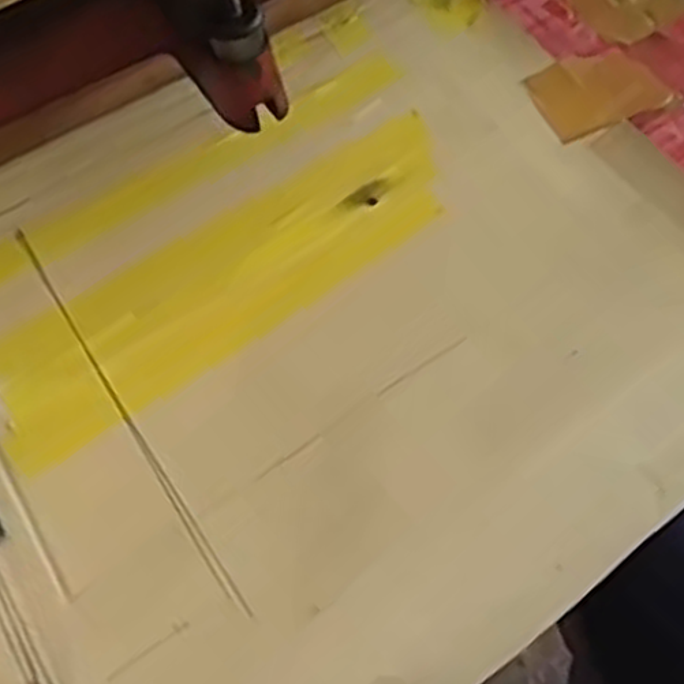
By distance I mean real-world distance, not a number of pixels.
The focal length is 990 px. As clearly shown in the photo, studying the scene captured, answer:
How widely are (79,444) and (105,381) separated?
2.5 cm

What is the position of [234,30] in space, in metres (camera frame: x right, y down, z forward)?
(-0.039, -0.113, 0.357)

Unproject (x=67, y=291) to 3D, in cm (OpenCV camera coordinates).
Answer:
(-10.8, -2.2, 41.4)

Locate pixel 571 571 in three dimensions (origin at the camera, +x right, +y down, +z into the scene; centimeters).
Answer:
(8.3, 8.1, 35.9)

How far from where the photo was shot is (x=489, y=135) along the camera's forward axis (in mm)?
433

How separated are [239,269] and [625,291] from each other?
0.508ft

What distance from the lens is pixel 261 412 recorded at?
0.38m

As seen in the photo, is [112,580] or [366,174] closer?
[112,580]

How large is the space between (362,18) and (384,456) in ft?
0.76

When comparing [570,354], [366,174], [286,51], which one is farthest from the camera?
[286,51]

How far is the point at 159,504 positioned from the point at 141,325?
7.4 cm

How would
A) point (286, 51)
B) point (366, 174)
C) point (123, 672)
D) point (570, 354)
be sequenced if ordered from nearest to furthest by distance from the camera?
point (123, 672)
point (570, 354)
point (366, 174)
point (286, 51)

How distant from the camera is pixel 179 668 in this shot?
337 mm

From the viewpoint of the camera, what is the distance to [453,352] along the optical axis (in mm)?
376

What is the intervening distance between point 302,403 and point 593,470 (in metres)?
0.11

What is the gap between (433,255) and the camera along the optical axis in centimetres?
39.8

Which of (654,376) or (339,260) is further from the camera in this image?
(339,260)

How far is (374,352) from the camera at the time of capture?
0.38 metres

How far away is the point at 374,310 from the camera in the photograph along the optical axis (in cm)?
38.8

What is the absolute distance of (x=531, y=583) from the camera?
0.36 meters

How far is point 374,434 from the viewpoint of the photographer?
1.208 feet

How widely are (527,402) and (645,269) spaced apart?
73 millimetres

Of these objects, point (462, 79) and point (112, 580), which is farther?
point (462, 79)
